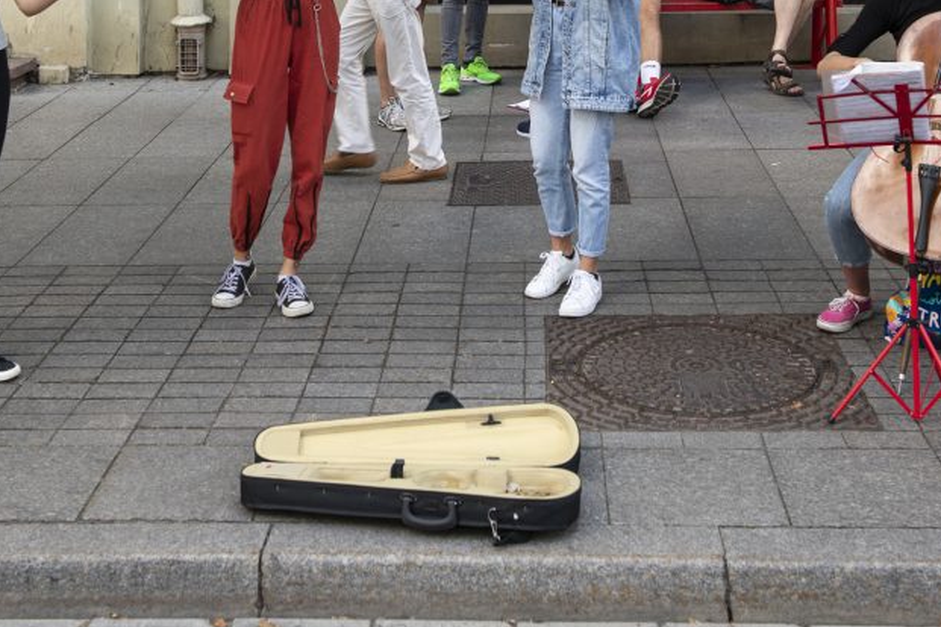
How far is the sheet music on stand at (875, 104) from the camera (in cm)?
539.8
